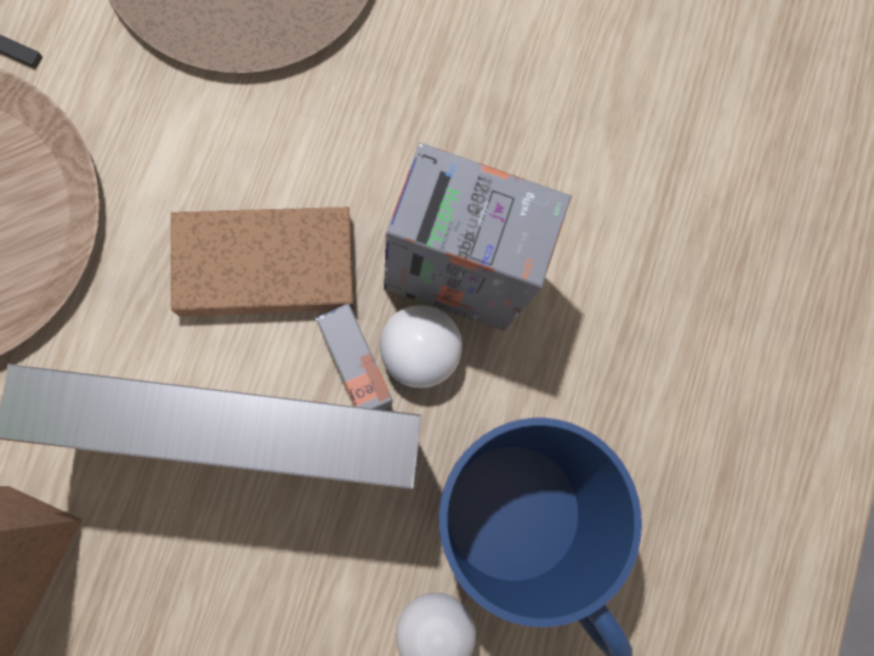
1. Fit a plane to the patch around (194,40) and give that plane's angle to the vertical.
70°
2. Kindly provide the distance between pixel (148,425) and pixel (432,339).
0.14 meters
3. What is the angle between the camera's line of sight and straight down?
11°
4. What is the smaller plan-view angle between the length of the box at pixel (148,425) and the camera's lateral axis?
7°
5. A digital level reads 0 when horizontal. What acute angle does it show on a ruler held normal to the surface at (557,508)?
90°
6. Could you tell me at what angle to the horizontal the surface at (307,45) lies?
25°
